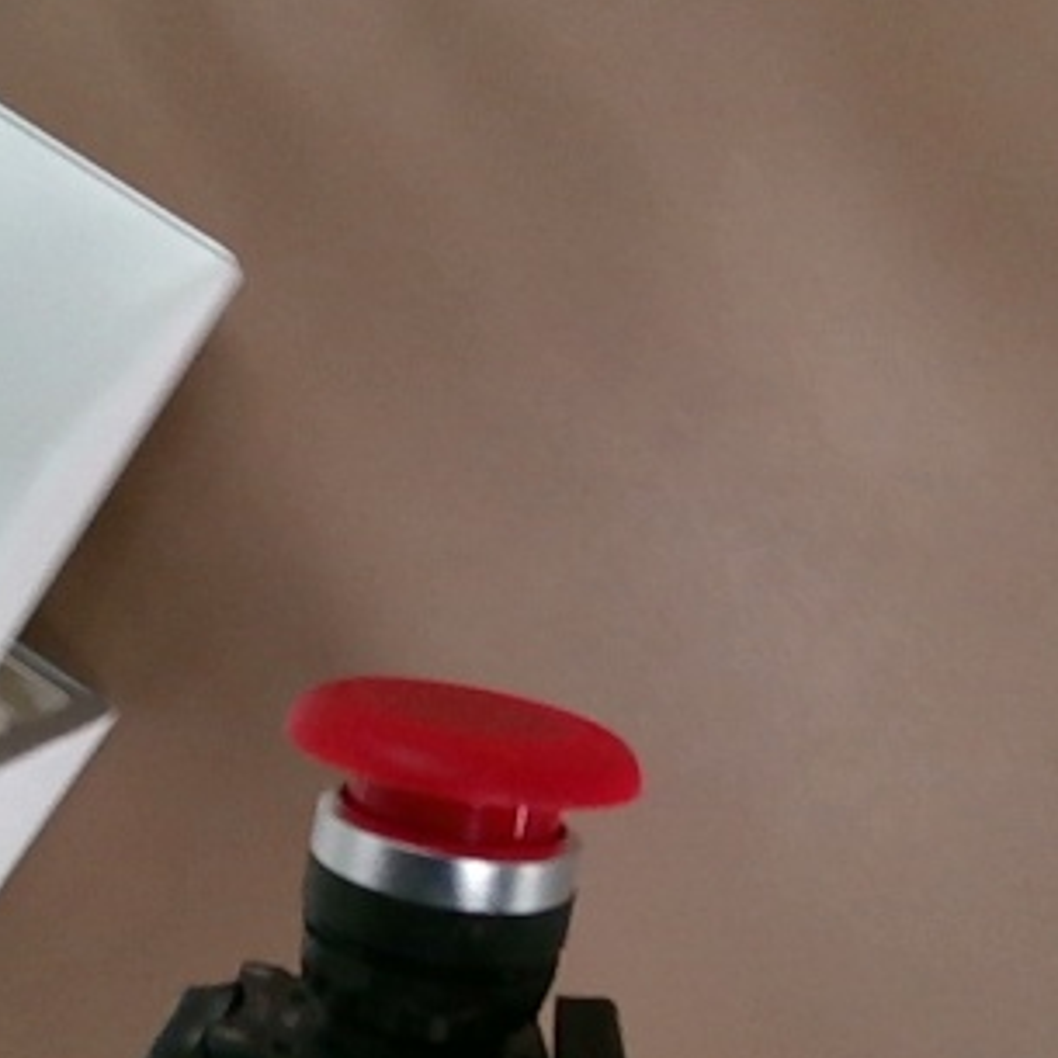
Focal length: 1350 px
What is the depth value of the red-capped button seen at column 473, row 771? 13.8 centimetres
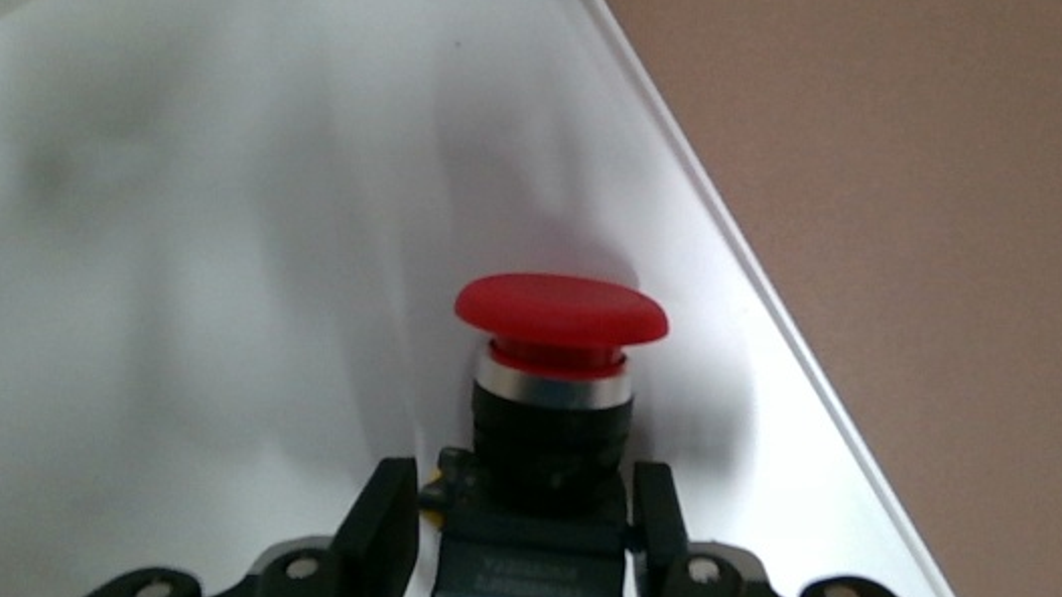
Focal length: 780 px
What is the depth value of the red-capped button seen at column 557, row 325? 14.1 centimetres
